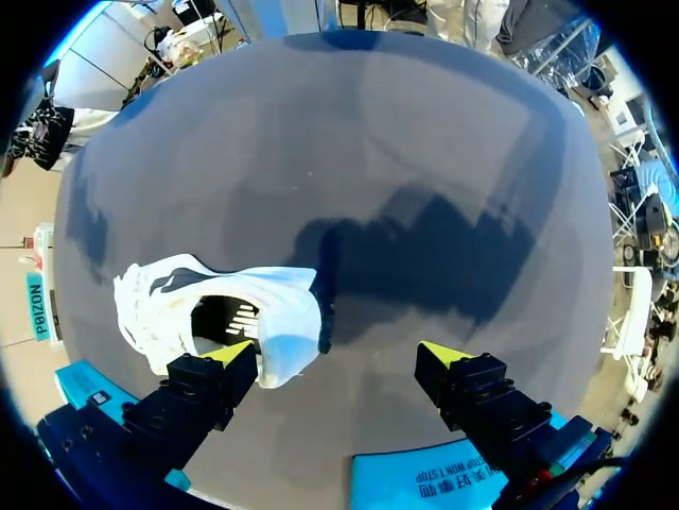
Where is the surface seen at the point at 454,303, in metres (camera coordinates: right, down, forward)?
(0.126, 0.046, 0.216)

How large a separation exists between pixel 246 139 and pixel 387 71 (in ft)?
0.673

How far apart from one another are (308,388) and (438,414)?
6.78 inches

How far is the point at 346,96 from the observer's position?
218mm

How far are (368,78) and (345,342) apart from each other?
12.61 inches

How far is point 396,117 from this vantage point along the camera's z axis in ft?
0.706

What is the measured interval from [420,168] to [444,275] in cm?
11.7

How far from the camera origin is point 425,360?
3.69 inches

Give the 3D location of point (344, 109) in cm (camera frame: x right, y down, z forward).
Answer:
(0.8, -17.4, 21.8)

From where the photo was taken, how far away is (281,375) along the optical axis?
0.116m

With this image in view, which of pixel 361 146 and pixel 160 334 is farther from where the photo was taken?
pixel 361 146

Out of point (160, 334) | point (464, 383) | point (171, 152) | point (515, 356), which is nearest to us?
point (464, 383)

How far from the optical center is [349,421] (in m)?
0.224

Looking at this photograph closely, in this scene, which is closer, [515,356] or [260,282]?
[260,282]

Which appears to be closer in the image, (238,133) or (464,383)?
(464,383)

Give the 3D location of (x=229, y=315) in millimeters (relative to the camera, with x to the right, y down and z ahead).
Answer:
(-107, 54, 199)

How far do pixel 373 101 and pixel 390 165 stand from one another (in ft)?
0.294

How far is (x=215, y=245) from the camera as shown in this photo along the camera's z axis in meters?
0.229

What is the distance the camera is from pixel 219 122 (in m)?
0.227

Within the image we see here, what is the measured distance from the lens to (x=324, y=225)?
0.727ft

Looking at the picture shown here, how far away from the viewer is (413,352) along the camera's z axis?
0.718 feet

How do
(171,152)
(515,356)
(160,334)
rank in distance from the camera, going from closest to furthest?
(160,334) → (515,356) → (171,152)

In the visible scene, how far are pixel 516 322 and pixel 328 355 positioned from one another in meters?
0.238
